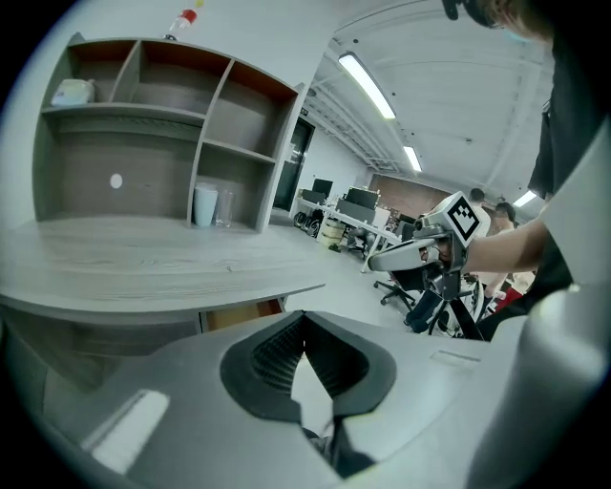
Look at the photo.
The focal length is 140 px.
The camera sees the point at (411, 145) at a depth of 256 centimetres.
Looking at the point at (205, 210) and the point at (184, 289), what sits nearer the lens is the point at (184, 289).
The scene depth at the point at (304, 138) is 324 centimetres.
The point at (352, 286) appears at a camera distance of 181 centimetres.
The point at (411, 145) and the point at (184, 289) are 427 centimetres apart.
